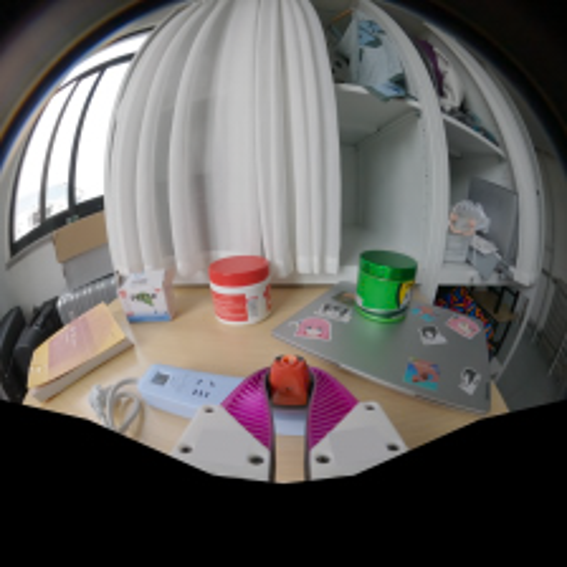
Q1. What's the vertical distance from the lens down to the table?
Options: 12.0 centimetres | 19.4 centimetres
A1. 19.4 centimetres

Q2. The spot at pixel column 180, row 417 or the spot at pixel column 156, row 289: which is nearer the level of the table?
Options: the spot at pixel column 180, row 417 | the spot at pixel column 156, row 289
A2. the spot at pixel column 180, row 417

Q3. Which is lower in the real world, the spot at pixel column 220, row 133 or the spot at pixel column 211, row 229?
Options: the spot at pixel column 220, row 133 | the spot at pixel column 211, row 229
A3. the spot at pixel column 211, row 229

